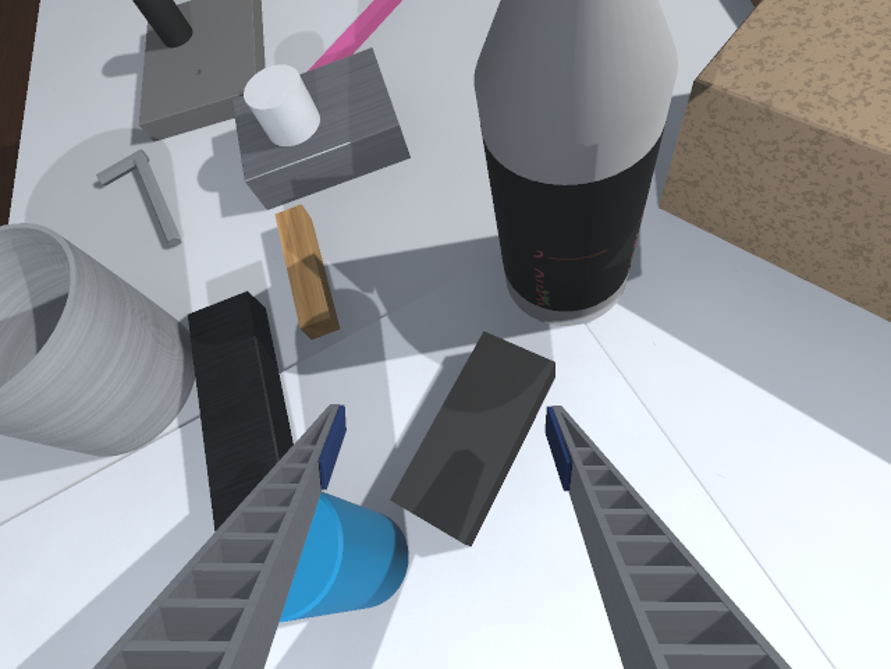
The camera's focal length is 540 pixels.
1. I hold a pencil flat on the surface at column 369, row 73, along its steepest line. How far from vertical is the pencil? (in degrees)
90°
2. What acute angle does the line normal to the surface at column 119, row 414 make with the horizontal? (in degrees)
1°
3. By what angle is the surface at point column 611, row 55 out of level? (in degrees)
65°
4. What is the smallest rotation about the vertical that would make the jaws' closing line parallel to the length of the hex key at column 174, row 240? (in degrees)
59°
